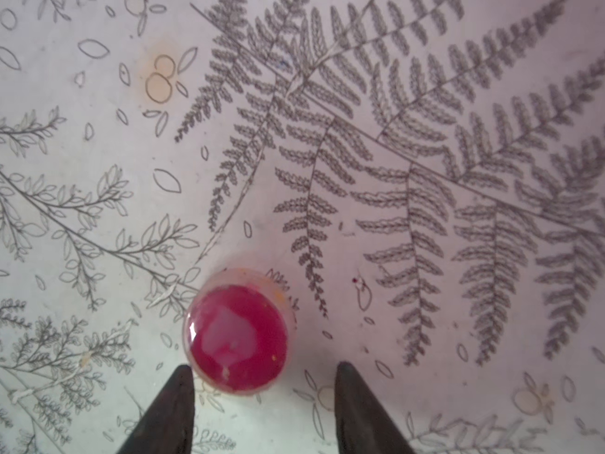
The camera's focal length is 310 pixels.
Next, the distance between point (380, 129) and point (38, 7). Round it. Use a full sentence. The 3D distance between point (380, 129) and point (38, 7) comes to 11 centimeters.
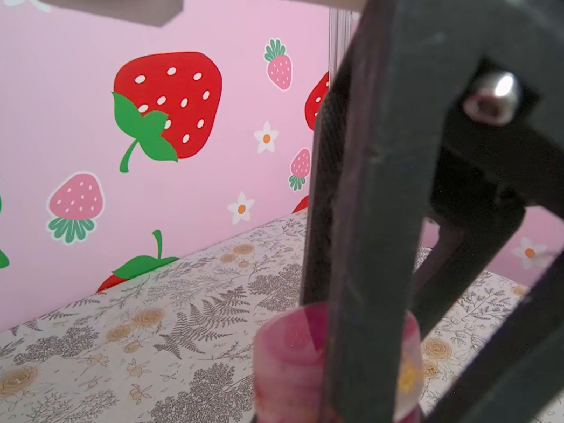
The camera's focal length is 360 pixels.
Next, the distance between point (74, 103) and point (226, 219). Round it. Use a full sentence. The 3D distance between point (74, 103) and point (226, 219) comes to 33 centimeters.
